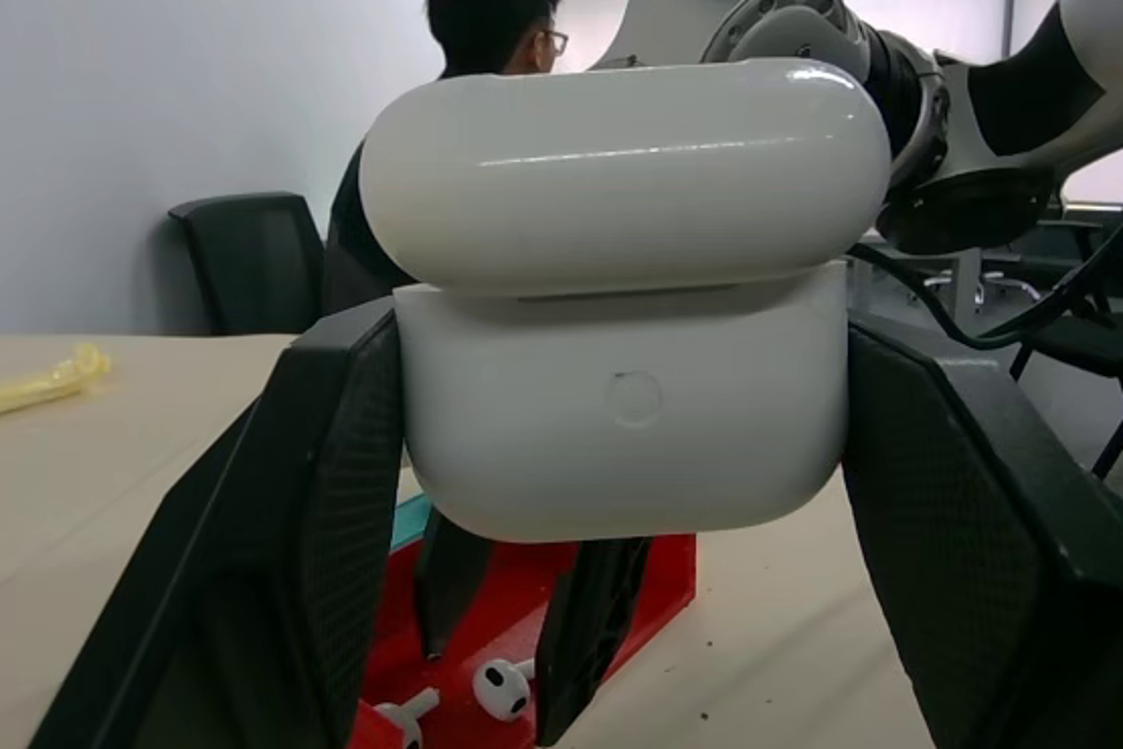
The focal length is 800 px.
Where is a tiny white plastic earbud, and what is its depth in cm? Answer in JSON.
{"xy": [500, 685], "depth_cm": 24.6}
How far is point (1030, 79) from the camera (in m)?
0.308
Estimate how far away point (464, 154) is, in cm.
7.9
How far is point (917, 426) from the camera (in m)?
0.076
